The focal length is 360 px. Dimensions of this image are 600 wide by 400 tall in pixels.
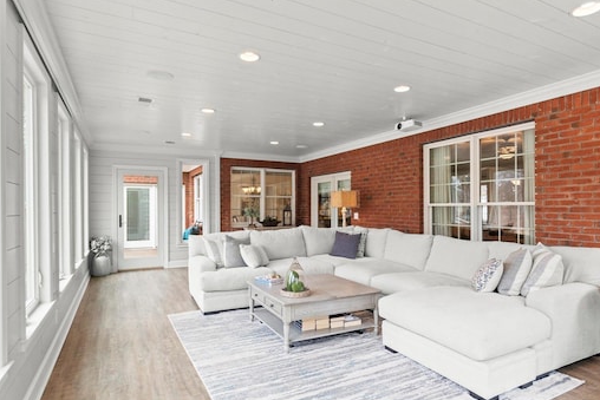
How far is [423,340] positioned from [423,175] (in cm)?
315

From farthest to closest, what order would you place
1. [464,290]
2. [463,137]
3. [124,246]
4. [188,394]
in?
1. [124,246]
2. [463,137]
3. [464,290]
4. [188,394]

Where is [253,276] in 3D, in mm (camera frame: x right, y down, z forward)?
(-572, 943, 4461)

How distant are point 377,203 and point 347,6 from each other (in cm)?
436

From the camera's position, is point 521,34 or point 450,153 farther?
point 450,153

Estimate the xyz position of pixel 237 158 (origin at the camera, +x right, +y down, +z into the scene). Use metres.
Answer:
(-1.37, -0.91, 8.07)

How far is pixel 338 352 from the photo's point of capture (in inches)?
123

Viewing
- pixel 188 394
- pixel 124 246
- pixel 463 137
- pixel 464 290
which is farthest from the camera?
pixel 124 246

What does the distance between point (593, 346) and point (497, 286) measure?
0.79m

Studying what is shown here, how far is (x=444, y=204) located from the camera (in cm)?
518

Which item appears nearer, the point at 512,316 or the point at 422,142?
the point at 512,316

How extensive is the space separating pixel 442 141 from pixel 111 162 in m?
5.98

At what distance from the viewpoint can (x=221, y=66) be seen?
319 centimetres

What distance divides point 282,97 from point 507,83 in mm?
2323

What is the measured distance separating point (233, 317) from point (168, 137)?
12.1 ft

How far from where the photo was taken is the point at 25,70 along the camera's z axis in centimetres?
253

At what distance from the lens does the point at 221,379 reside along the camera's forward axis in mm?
2650

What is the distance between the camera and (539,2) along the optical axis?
7.29 ft

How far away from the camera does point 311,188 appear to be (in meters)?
8.43

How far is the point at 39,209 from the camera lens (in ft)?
9.52

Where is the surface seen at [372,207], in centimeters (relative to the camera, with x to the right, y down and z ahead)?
(128, 13, 641)

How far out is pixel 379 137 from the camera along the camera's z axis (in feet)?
20.2

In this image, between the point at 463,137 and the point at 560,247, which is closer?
the point at 560,247
